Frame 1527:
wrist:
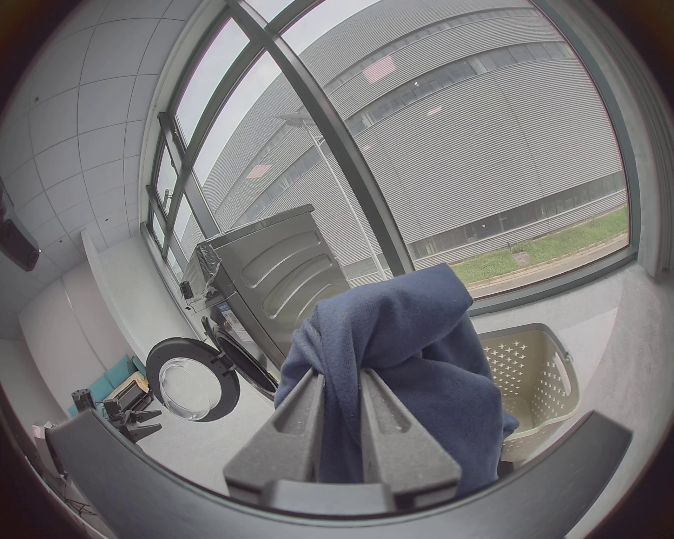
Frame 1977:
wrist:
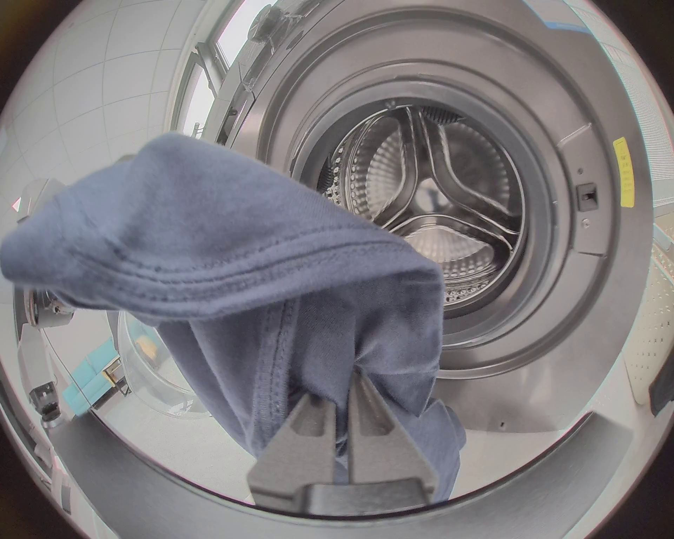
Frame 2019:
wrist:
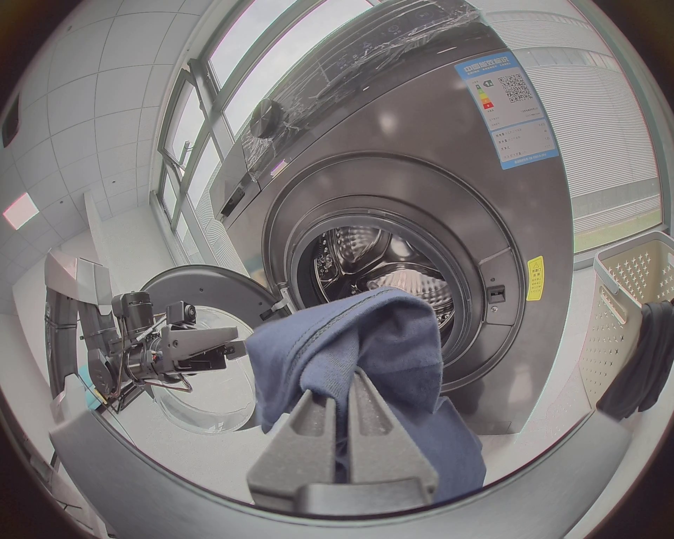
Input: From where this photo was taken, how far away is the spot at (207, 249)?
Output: 226 cm
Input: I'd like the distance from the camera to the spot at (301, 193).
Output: 25 cm
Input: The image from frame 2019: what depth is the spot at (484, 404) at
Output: 24 cm
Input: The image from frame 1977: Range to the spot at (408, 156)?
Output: 37 cm
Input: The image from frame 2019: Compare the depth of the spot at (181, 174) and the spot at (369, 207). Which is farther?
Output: The spot at (181, 174)
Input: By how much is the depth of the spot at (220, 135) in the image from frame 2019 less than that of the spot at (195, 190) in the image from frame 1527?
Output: 29 cm
